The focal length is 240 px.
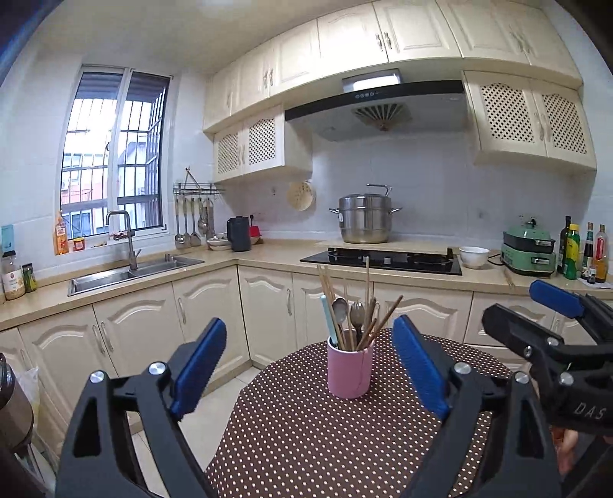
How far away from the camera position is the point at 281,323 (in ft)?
4.03

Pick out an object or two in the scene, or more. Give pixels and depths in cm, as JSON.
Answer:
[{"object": "smooth pink cylindrical cup", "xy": [349, 371], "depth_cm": 35.5}, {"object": "round table", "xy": [306, 433], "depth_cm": 29.2}]

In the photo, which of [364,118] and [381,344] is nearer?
[381,344]

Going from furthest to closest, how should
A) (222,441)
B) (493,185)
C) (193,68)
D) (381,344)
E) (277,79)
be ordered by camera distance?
(193,68) → (277,79) → (493,185) → (381,344) → (222,441)

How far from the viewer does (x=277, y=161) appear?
1.36 meters

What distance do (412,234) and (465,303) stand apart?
661mm

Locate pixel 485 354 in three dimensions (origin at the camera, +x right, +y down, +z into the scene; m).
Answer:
(0.423, 0.234, 0.407)

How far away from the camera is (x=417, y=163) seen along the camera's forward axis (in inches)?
47.07

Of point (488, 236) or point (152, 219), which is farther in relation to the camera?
point (152, 219)

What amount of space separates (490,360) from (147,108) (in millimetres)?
2319

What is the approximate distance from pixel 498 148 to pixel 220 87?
6.126 ft

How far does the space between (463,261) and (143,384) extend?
1.10 meters

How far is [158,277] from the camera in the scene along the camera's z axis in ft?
3.05

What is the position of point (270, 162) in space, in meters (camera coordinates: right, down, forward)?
(-0.239, -0.592, 1.397)

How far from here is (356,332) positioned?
41.8 centimetres

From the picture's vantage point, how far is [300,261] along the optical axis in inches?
45.34

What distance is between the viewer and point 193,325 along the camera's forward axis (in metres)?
1.09

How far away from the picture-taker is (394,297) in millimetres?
870
